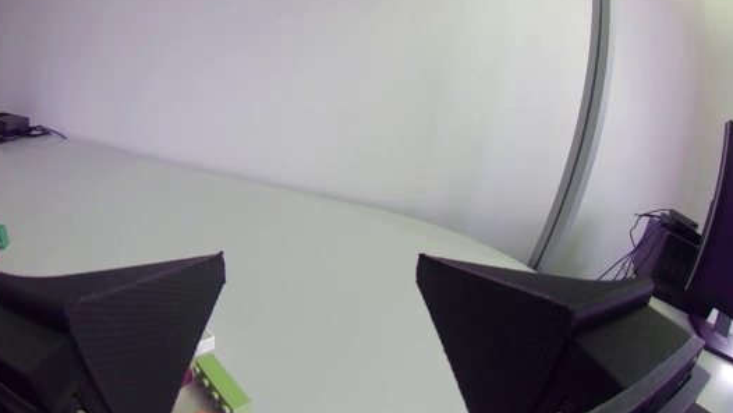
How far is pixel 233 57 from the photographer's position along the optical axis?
0.669m

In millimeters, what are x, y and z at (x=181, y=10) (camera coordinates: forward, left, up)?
(599, 463, 502)

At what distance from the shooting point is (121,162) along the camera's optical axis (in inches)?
25.26

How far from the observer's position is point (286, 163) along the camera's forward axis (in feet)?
2.571

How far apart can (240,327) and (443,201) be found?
664mm

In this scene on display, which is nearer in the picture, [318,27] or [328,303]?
[328,303]

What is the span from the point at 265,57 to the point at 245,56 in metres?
0.051

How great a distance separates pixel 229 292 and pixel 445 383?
287 mm

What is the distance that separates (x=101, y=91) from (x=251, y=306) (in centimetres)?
82.9

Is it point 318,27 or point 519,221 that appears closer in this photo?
point 318,27

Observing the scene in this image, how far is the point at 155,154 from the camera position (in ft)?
2.419

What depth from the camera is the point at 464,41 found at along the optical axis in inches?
27.82

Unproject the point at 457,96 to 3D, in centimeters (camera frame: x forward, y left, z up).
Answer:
(76.0, -24.1, 27.4)

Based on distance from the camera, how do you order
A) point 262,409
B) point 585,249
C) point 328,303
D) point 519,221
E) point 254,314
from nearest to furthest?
point 262,409 < point 254,314 < point 328,303 < point 519,221 < point 585,249

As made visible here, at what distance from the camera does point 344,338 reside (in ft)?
1.172

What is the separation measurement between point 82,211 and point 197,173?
13.97 inches

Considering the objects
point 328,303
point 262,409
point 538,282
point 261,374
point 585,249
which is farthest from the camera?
point 585,249

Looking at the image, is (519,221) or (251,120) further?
(519,221)

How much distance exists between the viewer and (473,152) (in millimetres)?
818

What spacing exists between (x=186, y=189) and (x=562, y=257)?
1.199 meters

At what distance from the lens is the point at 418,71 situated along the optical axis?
0.728 m

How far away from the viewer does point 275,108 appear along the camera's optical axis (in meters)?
0.729

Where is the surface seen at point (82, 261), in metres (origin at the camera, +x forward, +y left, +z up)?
(0.295, 0.374, -0.086)
